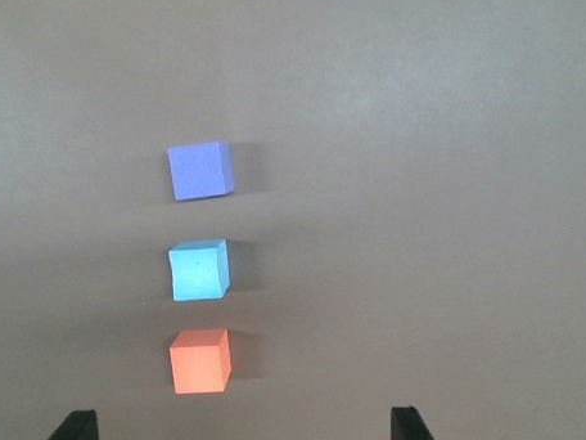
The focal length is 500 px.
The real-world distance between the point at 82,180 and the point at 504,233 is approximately fifty-four centimetres.
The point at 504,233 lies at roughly sixty-one centimetres from the camera.
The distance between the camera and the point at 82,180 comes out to sixty-four centimetres.
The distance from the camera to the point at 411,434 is thirteen centimetres.
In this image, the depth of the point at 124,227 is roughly sixty-five centimetres.
